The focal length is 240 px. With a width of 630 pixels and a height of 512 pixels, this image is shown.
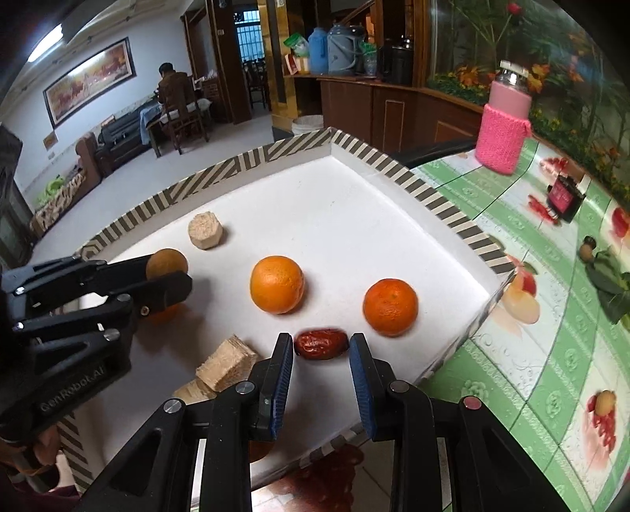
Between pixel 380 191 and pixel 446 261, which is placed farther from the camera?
pixel 380 191

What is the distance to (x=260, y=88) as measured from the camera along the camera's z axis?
9.866ft

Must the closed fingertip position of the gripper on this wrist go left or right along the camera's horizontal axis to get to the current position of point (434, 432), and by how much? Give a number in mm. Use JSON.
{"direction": "right", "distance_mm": 32}

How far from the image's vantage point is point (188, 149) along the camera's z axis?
7.867 feet

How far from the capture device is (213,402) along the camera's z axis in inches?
2.92

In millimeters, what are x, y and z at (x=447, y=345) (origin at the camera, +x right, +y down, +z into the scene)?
(82, 41, 134)

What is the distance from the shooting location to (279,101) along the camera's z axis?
5.459ft

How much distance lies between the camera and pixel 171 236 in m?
0.190

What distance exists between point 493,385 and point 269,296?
15.4cm

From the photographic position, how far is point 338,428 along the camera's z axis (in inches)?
4.36

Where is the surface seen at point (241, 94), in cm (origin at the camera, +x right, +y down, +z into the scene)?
(-105.8, -262.0, 257.4)

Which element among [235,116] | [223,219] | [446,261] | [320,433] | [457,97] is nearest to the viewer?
[320,433]

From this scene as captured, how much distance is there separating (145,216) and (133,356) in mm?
123

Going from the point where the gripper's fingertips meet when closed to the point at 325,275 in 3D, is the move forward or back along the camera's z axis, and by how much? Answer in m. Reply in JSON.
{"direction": "forward", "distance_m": 0.037}

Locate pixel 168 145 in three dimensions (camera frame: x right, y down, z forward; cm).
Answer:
(-212.5, -193.8, 261.0)

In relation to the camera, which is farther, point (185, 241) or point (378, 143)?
point (378, 143)

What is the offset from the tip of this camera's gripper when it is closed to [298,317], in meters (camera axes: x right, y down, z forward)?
(-0.012, -0.013, 0.020)

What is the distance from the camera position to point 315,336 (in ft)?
0.400

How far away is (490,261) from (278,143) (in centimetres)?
21.0

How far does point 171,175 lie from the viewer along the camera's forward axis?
1.989 meters

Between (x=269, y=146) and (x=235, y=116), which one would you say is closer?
(x=269, y=146)

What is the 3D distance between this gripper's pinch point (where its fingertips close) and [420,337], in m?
0.064

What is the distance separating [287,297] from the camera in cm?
13.3

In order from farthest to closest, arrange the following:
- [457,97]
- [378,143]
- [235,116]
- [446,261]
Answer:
[235,116] > [378,143] > [457,97] > [446,261]

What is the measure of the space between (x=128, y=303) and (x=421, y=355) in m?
0.159

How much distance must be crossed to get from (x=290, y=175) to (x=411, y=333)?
0.187 meters

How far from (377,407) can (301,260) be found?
122 mm
